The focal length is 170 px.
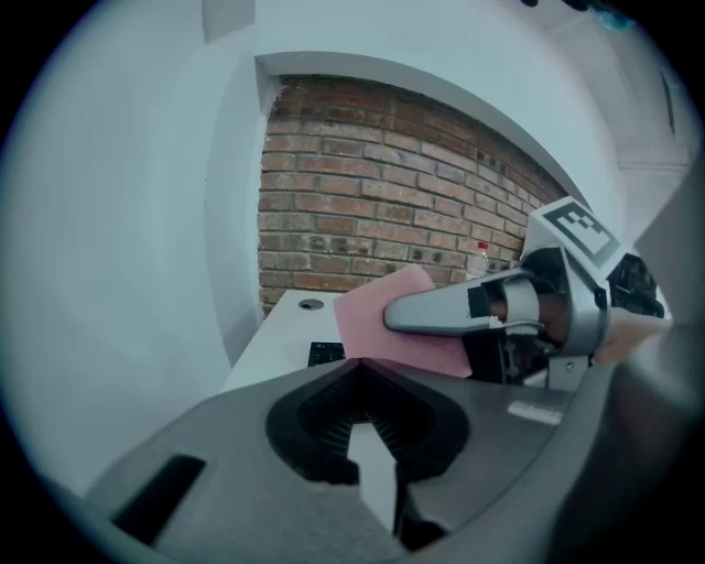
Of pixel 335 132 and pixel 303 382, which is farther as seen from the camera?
pixel 335 132

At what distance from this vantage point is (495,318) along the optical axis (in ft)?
0.26

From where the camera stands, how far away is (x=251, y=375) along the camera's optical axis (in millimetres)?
203

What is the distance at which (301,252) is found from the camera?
0.48 metres

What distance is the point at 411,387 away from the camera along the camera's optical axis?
68 millimetres

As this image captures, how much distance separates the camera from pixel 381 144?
0.42 meters

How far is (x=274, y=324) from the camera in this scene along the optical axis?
33.1cm

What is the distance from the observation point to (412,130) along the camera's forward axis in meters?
0.41

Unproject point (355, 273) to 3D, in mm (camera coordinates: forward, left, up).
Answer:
(523, 6, 20)

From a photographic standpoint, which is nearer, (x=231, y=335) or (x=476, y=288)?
(x=476, y=288)

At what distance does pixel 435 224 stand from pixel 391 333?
0.50 metres

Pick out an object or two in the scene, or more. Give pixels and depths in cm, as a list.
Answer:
- cloth (362, 322): 13.9 cm

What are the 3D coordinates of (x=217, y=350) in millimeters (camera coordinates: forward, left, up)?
(317, 339, -172)

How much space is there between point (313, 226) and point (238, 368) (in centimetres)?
39.6

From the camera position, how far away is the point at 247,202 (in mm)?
388

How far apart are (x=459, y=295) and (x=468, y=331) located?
0.073 feet

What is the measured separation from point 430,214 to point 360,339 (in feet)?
1.66
